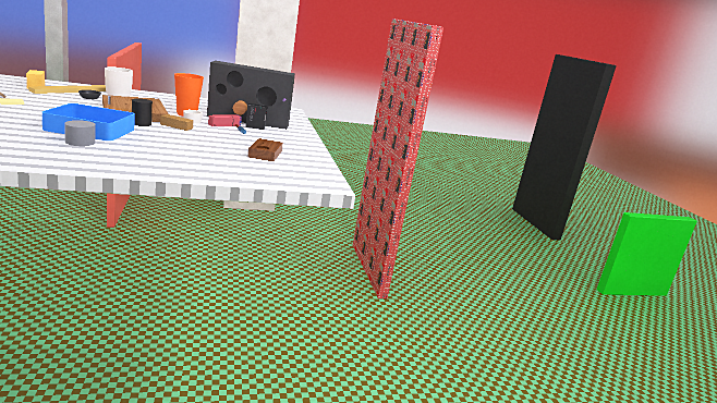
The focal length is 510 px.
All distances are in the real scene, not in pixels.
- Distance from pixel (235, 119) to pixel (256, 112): 5.6 centimeters
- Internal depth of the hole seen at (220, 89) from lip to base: 1.7 centimeters
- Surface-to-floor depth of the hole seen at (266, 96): 1.9 centimeters
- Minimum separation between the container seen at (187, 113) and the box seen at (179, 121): 4.1 centimeters
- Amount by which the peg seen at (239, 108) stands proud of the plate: 2.1 centimeters
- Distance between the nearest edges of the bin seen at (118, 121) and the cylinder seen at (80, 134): 0.9 centimeters
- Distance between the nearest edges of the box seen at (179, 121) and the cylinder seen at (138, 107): 2.0 centimeters
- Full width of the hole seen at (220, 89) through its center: 3.0 centimeters
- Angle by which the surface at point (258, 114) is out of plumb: 1 deg
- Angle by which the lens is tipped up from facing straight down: 70 deg
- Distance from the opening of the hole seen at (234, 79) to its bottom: 1.8 centimeters
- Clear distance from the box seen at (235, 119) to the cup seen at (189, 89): 7.6 centimeters
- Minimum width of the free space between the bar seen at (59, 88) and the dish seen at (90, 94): 3.8 centimeters
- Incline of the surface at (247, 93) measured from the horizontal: 90 deg
